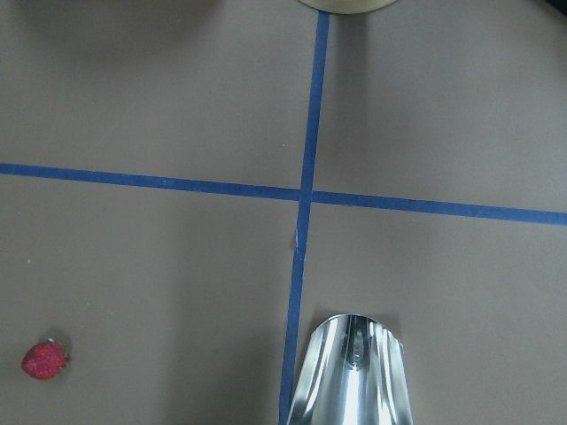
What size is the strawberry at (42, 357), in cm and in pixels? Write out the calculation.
Actual span ≈ 3.1 cm
Opposite edges: (32, 347), (59, 373)
Span in the image = √((59 - 32)² + (373 - 347)²) = 37 px
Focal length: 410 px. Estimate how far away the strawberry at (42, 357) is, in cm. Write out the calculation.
Distance from the camera = focal length × actual span / span in the image = 410 × 3.1 / 37 = 34.4 cm
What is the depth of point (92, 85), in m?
0.363
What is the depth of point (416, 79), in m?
0.337
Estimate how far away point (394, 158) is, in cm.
33.6
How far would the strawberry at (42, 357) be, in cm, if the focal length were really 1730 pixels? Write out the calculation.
Distance from the camera = focal length × actual span / span in the image = 1730 × 3.1 / 37 = 144.9 cm
